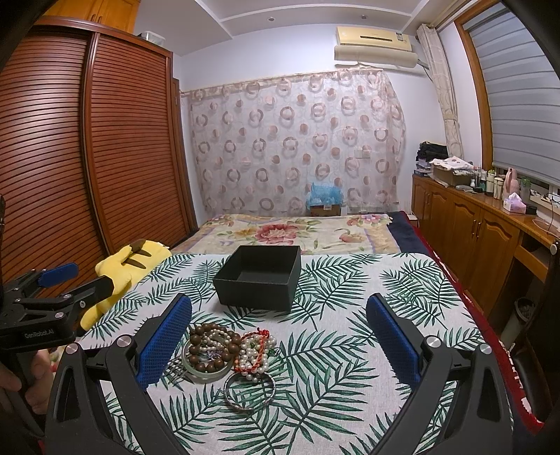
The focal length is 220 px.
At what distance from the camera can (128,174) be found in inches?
35.62

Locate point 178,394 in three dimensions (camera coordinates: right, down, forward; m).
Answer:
(-0.126, 0.198, 0.194)

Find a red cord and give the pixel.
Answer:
[253,349]

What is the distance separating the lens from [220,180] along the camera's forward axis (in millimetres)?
2309

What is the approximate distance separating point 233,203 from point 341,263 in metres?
2.10

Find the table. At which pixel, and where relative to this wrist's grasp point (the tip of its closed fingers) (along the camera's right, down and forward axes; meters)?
(403, 280), offset (0.235, 0.047, 0.227)

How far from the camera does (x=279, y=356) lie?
0.25m

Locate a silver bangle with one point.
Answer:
(249, 390)

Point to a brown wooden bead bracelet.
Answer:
(209,344)

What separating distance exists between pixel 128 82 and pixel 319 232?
149.5 cm

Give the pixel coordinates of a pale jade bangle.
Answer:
(206, 375)

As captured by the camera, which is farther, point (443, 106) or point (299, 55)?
point (299, 55)

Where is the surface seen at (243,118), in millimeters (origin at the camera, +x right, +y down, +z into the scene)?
(-371, -1238, 2018)

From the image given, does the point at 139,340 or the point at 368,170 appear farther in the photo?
the point at 368,170

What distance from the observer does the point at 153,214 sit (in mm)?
1129

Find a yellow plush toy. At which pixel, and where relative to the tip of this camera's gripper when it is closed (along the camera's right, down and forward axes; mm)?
(130, 269), offset (-553, 86, 527)

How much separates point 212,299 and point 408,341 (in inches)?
14.37

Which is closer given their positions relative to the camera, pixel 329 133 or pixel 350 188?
pixel 329 133

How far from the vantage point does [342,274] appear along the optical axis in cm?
41.0

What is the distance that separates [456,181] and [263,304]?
5.655 feet

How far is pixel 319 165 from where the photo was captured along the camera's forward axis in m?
2.11

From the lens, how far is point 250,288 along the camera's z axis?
0.33 m

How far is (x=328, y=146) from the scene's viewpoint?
2013 mm
